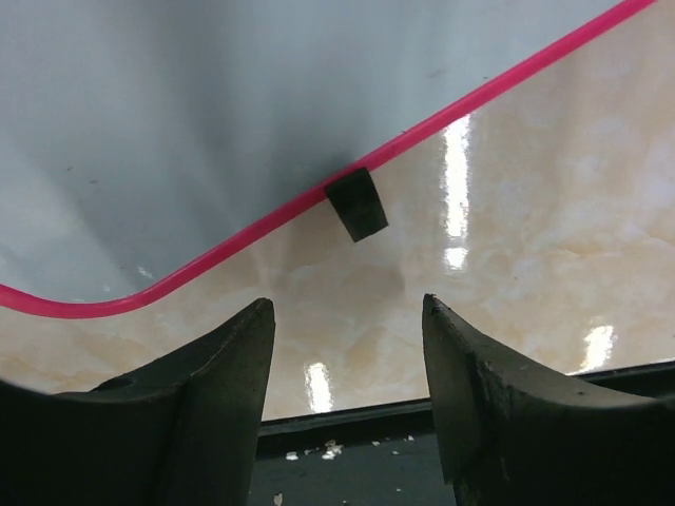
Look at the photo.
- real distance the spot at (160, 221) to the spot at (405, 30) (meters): 0.104
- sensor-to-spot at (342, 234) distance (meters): 0.154
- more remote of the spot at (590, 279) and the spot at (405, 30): spot at (590, 279)
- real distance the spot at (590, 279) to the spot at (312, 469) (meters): 0.151
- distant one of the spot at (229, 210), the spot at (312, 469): spot at (312, 469)
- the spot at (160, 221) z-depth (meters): 0.144
